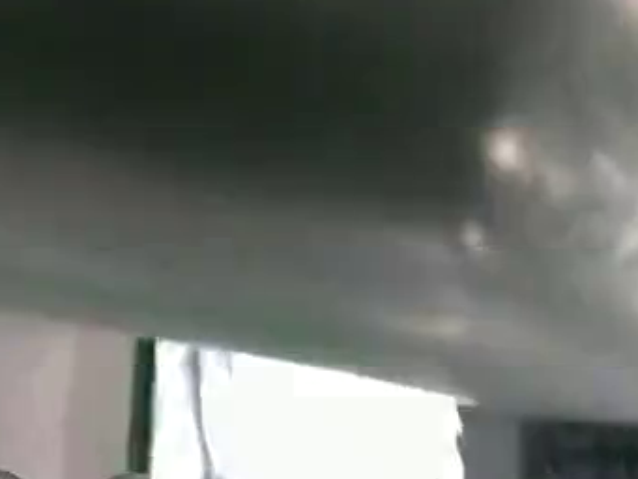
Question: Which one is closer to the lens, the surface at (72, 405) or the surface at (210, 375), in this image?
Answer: The surface at (72, 405)

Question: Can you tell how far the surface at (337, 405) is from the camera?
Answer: 48.7 cm

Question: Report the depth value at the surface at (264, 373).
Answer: 44.2 cm

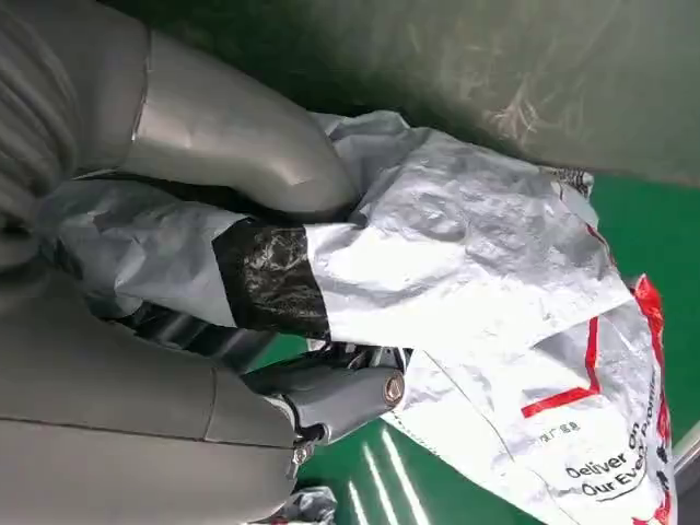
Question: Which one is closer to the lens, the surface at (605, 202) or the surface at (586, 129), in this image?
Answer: The surface at (586, 129)

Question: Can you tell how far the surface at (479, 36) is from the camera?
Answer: 15.4 cm

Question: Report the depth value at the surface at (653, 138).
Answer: 20.6 cm

